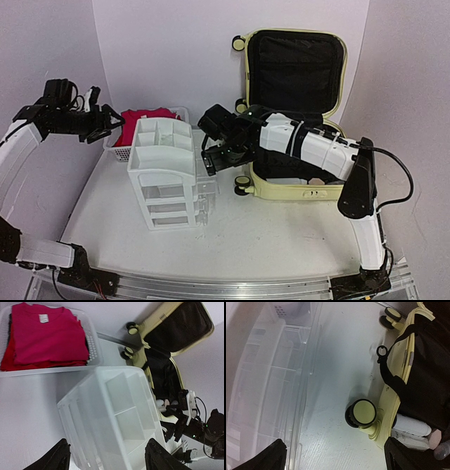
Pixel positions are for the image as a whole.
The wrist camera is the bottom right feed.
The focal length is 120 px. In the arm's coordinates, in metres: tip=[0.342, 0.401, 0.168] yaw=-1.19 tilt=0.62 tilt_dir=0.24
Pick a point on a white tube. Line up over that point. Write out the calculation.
White tube: at (411, 425)
Going straight down, the gripper lands at: (328, 421)
Offset right in the image ≈ 0.196 m
Offset up in the image ≈ -0.020 m
Image right, in the arm's axes = (cos(yaw), sin(yaw)) = (cos(-1.19), sin(-1.19)) = (0.372, -0.928)
Image up, in the arm's axes = (-sin(yaw), cos(yaw)) = (0.928, 0.372)
Move = offset right × image right + offset up × image up = 0.196 × (0.372, -0.928) + (-0.020) × (0.928, 0.372) = (0.054, -0.189) m
Goal = tip + move = (0.342, 0.401) + (0.054, -0.189) = (0.396, 0.212) m
Distance to move = √(0.054² + (-0.189)²) = 0.197 m
Already lined up (within 0.02 m)? 0.197 ≥ 0.02, so no
